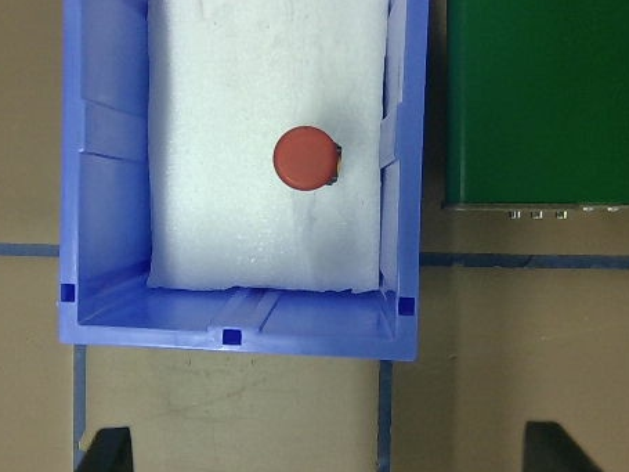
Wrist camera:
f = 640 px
red button visible: YES.
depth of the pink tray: Not visible.
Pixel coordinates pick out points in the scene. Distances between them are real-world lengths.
Euclidean distance the spot at [232, 270] to the spot at [456, 205]: 16.2 cm.
